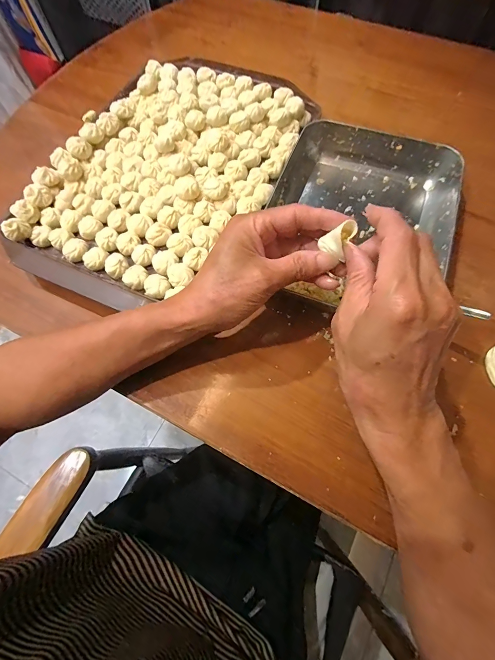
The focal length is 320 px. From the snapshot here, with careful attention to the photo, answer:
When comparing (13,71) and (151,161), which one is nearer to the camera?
(151,161)

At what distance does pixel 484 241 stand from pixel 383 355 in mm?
304

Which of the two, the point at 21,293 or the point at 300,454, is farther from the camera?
the point at 21,293

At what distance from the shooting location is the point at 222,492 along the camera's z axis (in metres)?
0.45

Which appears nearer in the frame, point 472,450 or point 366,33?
point 472,450

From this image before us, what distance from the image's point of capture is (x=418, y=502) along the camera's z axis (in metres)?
0.21

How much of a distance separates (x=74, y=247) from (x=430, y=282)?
368 millimetres

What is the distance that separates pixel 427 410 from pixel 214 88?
0.50 m

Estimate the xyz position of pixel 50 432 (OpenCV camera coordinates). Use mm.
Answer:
(-664, 344, 1071)

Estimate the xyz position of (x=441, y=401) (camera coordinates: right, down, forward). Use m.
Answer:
(0.191, 0.070, 0.321)

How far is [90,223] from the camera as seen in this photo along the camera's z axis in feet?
1.27

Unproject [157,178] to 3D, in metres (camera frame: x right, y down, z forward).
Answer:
(-0.116, -0.196, 0.407)

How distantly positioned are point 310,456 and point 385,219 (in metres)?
0.21

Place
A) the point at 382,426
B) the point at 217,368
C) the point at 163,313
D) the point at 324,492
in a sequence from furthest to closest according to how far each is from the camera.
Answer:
the point at 217,368, the point at 324,492, the point at 163,313, the point at 382,426

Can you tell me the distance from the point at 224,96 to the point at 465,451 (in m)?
0.53

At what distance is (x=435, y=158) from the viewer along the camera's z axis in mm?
395

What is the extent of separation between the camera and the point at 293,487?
296 millimetres

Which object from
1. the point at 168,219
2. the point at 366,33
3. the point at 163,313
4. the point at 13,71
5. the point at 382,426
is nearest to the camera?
the point at 382,426

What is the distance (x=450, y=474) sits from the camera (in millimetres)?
216

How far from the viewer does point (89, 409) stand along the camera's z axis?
43.96 inches

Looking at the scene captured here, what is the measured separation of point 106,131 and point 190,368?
0.36 m

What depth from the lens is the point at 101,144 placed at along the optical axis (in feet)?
1.44

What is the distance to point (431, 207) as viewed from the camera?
0.40 meters
